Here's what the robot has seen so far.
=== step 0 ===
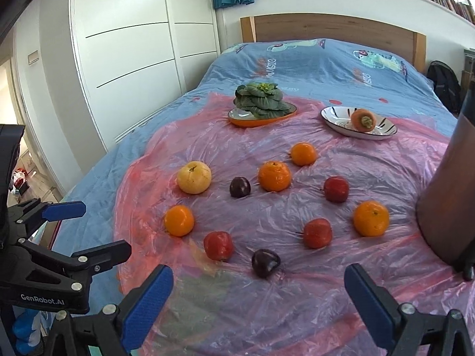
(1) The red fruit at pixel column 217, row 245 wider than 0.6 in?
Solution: yes
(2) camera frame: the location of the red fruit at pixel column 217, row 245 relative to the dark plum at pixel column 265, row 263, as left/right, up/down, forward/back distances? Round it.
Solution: left: 2 in / up: 1 in / forward: 1 in
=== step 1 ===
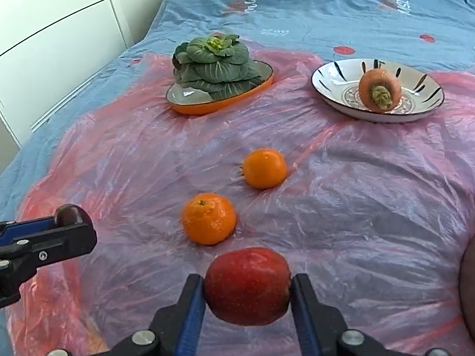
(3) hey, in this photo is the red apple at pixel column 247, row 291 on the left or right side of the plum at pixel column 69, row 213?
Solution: right
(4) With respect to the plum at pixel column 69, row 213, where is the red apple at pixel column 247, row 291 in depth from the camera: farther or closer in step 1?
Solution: closer
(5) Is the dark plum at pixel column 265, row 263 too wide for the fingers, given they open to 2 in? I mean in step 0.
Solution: no
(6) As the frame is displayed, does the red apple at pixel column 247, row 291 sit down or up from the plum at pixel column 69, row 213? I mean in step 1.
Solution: down
